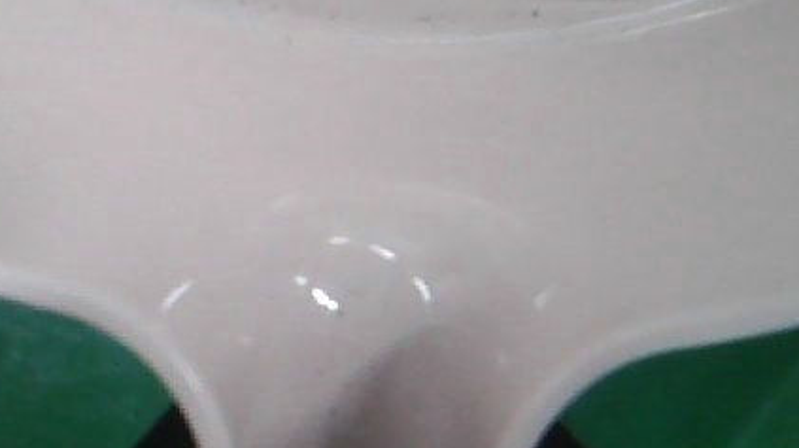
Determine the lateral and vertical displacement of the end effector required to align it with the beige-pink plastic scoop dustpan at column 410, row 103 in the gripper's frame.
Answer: It's 1 cm right and 4 cm up in the gripper's frame.
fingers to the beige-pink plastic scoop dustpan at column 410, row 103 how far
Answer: Close to 4 cm.
